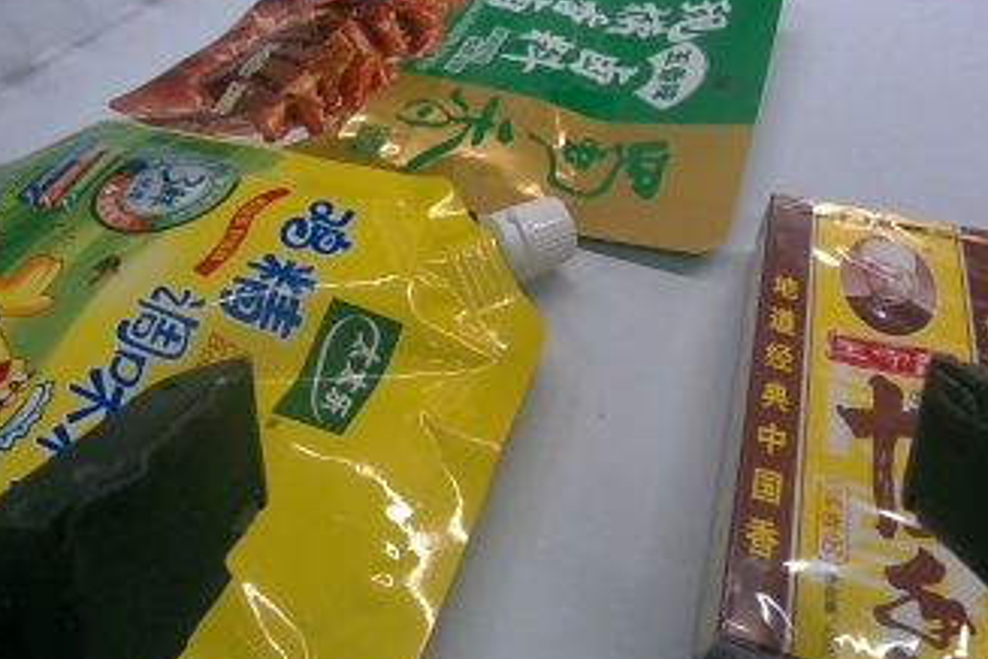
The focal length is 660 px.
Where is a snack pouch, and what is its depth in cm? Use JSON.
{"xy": [533, 89], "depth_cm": 24.2}
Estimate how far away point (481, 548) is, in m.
0.149
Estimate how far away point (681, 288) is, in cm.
19.2
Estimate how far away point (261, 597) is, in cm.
12.7
